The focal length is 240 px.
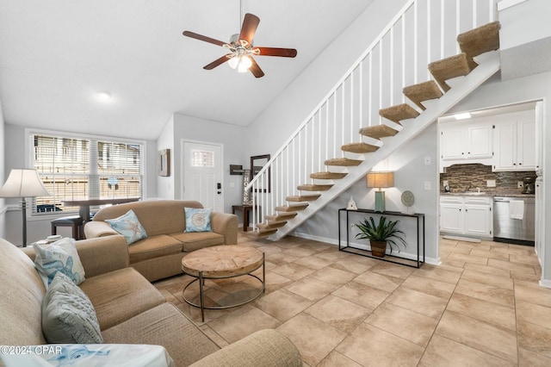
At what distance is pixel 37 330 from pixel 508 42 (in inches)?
138

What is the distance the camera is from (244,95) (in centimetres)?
530

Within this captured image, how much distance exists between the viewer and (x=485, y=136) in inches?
186

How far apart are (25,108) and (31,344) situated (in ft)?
16.4

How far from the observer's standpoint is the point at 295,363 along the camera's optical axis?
87cm

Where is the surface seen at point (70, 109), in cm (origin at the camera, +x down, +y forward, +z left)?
(-129, 429, 360)

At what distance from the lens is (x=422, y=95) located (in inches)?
103

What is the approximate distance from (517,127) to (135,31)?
6.49 metres

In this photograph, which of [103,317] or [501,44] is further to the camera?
[501,44]

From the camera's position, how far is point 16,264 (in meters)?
1.28

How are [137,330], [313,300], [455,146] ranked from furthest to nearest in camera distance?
[455,146] → [313,300] → [137,330]

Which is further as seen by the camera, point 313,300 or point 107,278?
point 313,300

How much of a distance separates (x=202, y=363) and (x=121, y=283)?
1.49 m

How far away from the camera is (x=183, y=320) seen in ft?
4.54

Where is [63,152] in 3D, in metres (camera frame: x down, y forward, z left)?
(-0.60, 4.82, 4.18)

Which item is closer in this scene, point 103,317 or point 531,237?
point 103,317

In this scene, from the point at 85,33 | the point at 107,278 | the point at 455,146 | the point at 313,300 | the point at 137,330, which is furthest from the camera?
the point at 455,146

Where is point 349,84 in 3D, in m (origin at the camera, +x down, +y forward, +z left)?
(-1.73, 4.30, -1.31)

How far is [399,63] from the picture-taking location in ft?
12.6

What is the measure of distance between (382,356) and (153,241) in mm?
2638

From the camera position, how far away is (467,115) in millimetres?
4613

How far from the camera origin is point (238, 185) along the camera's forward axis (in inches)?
247

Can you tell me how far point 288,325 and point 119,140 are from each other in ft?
17.4
